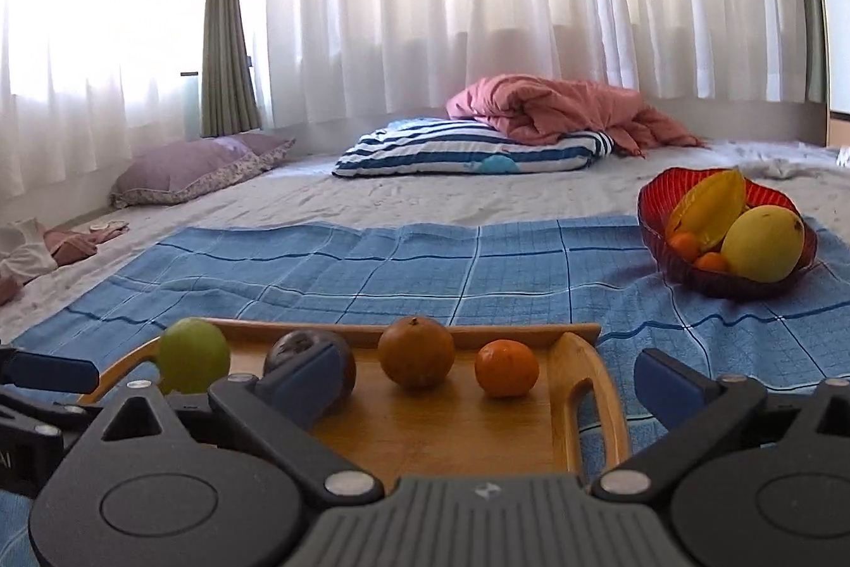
> Which one is deeper in the image, the striped pillow at pixel (x=412, y=146) or the small orange at pixel (x=507, y=369)?
striped pillow
> How wide does the hand have to open to take the small orange at pixel (x=507, y=369)? Measure in millimetres. No need to be exact. Digits only.
42
> Need the closer of the purple pillow at pixel (x=180, y=172) and the red bowl to the camera.
red bowl
